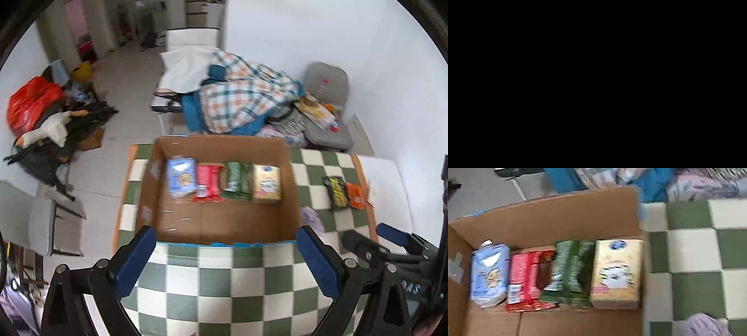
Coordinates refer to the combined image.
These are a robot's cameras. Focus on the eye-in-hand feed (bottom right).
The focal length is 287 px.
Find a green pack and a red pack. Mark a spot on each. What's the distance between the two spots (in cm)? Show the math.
Green pack: at (569, 279), depth ≈ 39.8 cm
Red pack: at (527, 281), depth ≈ 44.3 cm
Difference in the image plane ≈ 6.7 cm
Depth difference = 44.3 - 39.8 = 4.5 cm
Distance = √(difference in the image plane² + depth difference²) = √(6.7² + 4.5²) = 8.1 cm
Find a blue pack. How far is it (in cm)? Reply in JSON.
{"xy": [490, 276], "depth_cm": 46.6}
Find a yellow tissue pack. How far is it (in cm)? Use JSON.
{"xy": [617, 274], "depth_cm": 37.9}
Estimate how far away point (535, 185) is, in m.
1.647
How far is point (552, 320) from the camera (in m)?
0.439
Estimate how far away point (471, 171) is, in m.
1.955
